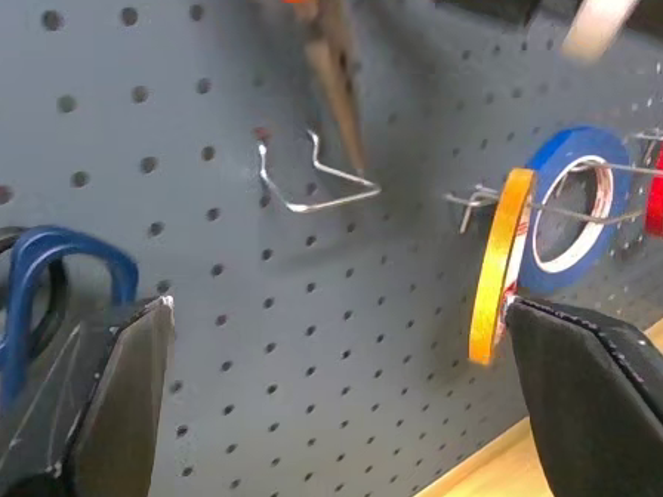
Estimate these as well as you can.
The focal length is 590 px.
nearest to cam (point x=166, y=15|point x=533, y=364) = point x=533, y=364
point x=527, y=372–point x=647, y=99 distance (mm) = 414
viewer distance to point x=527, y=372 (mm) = 104
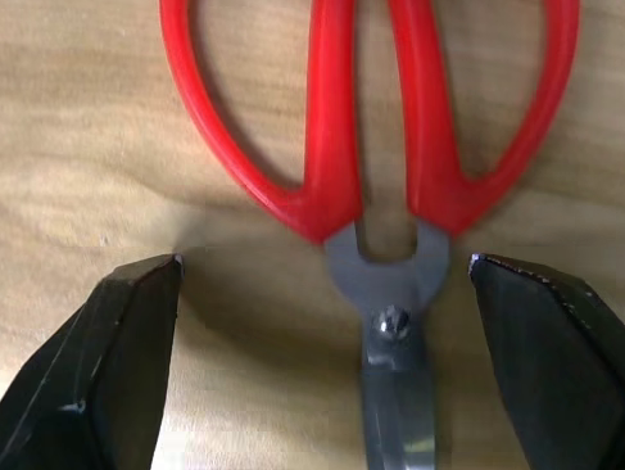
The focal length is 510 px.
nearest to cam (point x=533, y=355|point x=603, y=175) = point x=533, y=355
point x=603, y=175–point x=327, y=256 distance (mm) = 64
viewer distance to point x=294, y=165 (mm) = 107
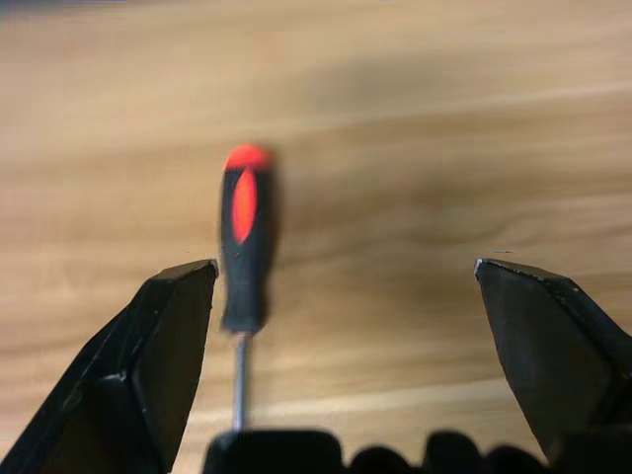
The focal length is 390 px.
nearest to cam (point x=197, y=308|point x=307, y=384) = point x=197, y=308
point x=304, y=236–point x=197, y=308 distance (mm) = 121
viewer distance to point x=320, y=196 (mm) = 210
